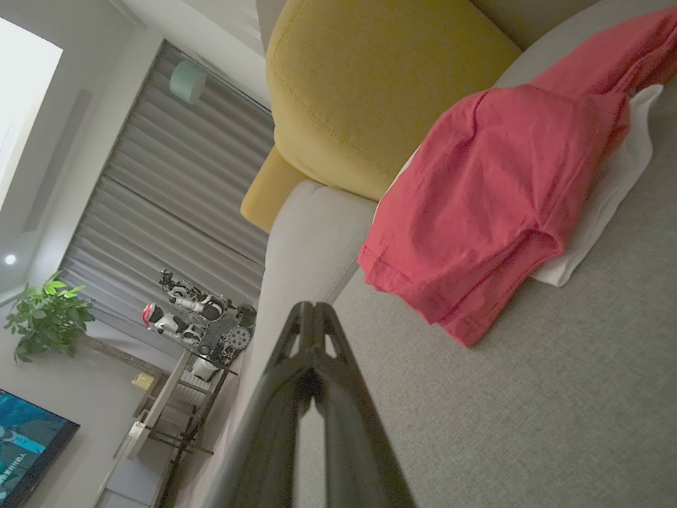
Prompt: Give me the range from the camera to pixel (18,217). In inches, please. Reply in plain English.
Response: The camera sees pixel (18,217) at a depth of 117.0 inches.

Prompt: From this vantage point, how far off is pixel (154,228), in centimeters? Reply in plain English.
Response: From the viewpoint of this photo, pixel (154,228) is 361.1 centimeters away.

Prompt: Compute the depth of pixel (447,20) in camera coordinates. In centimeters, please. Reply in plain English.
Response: From where the picture was taken, pixel (447,20) is about 56.9 centimeters away.

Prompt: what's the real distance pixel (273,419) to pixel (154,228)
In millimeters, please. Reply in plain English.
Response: The segment joining pixel (273,419) and pixel (154,228) has a length of 4047 millimeters.

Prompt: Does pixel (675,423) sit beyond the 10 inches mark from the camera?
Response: No.

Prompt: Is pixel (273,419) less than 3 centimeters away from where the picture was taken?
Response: No.

